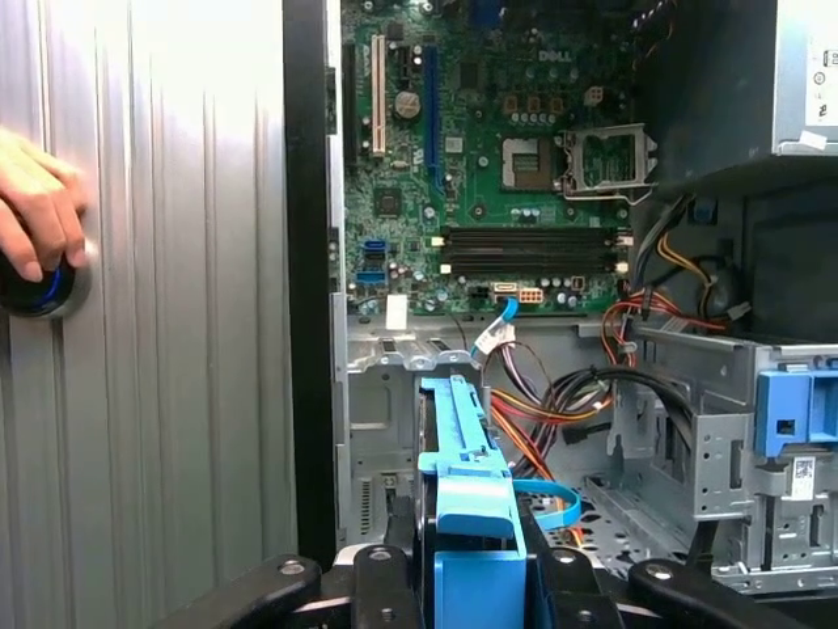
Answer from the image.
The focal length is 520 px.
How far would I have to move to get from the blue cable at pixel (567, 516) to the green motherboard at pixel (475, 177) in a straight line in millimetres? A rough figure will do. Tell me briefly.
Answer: About 261 mm apart.
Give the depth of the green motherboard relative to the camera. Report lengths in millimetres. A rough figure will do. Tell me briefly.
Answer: Roughly 410 mm.
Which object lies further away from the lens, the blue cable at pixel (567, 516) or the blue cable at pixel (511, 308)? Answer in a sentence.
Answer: The blue cable at pixel (511, 308) sits farther back.
